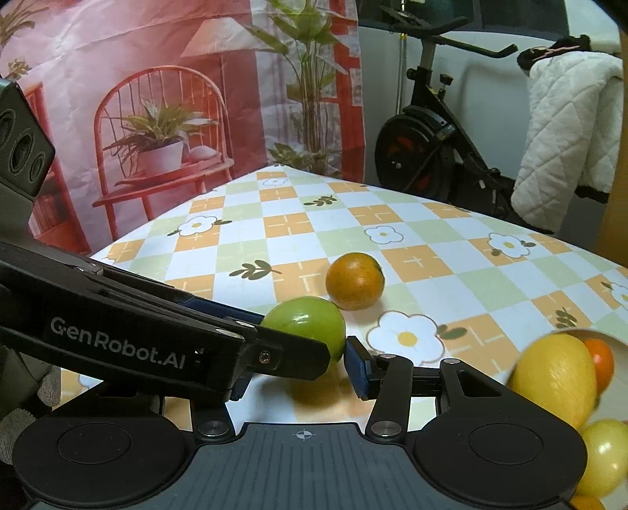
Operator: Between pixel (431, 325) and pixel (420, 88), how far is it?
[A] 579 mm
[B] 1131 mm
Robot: [B] 1131 mm
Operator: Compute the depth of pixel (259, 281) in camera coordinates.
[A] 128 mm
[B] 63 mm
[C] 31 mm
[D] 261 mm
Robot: [D] 261 mm
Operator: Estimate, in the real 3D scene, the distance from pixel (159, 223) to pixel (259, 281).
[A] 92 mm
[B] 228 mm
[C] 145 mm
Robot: [B] 228 mm
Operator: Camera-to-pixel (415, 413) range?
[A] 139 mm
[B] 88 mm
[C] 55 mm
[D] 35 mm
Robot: [A] 139 mm
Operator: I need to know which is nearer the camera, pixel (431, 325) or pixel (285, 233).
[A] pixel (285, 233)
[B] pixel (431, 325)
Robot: [B] pixel (431, 325)
